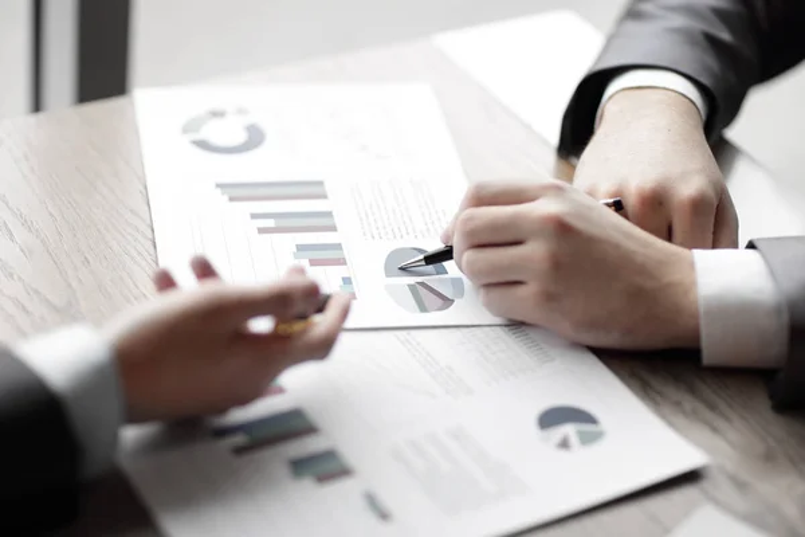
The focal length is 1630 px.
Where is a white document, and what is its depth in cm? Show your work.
Position in the image: (310, 192)
Opposite edges: (141, 136), (503, 321)
Size in the image = √((503 − 141)² + (321 − 136)²) = 407 px
True size ≈ 24.8 cm
Depth = focal length × true size ÷ size in the image = 1630 × 24.8 ÷ 407 = 99.3 cm
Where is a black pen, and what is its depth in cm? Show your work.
Position in the image: (448, 249)
Opposite edges: (397, 267), (623, 203)
Size in the image = √((623 − 397)² + (267 − 203)²) = 235 px
True size ≈ 13.4 cm
Depth = focal length × true size ÷ size in the image = 1630 × 13.4 ÷ 235 = 92.9 cm
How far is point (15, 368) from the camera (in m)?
0.76
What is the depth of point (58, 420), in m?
0.76
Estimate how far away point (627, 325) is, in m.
0.88
